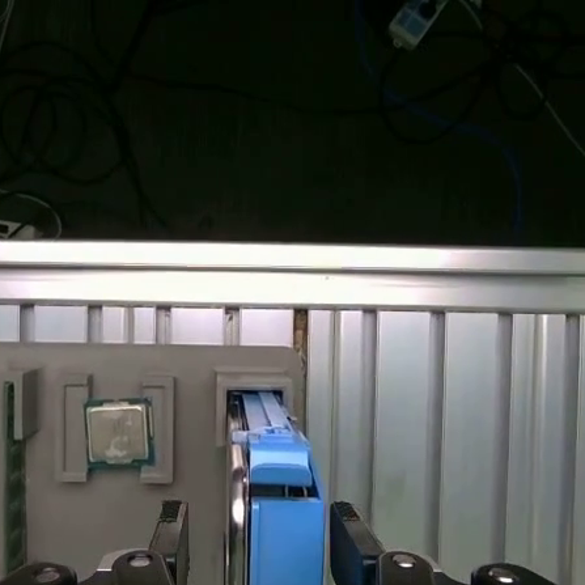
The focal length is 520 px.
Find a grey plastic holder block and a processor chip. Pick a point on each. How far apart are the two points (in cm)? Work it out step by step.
Grey plastic holder block: at (157, 386), depth: about 28.4 cm
Processor chip: at (119, 431), depth: about 28.0 cm
Offset in the image plane: about 3.1 cm
Depth offset = 28.4 - 28.0 = 0.4 cm
Straight-line distance = sqrt(offset in the image plane^2 + depth offset^2) = sqrt(3.1^2 + 0.4^2) = 3.1 cm
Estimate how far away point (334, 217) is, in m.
1.126
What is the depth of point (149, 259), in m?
0.299
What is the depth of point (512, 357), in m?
0.300
